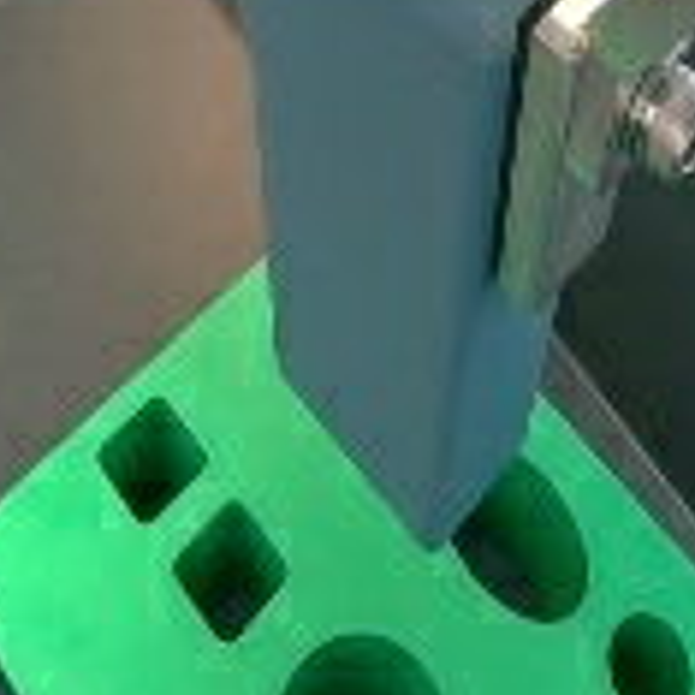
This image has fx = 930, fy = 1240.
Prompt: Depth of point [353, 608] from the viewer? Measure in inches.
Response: Looks like 11.3 in.

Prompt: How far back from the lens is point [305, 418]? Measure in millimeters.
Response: About 313 mm.

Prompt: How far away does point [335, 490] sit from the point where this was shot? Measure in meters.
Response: 0.302 m or so.

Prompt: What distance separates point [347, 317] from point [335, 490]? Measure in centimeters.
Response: It's about 14.0 cm.

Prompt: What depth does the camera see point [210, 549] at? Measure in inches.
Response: Depth: 12.0 in.

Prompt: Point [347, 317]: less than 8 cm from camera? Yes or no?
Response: no

